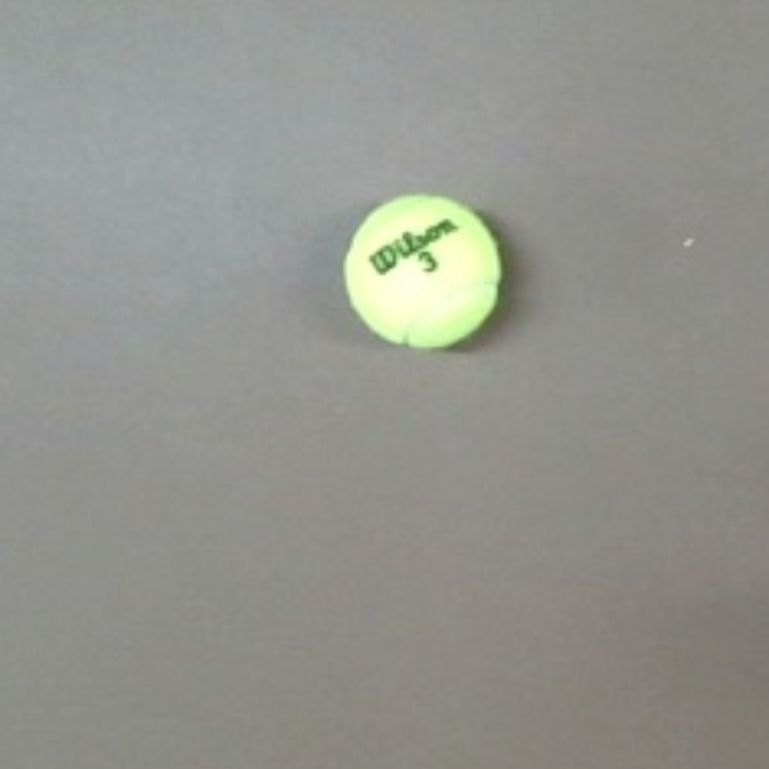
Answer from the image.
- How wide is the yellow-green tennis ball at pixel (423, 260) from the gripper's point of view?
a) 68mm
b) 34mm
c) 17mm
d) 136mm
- a) 68mm
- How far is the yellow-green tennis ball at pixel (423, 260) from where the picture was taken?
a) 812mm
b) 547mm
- b) 547mm
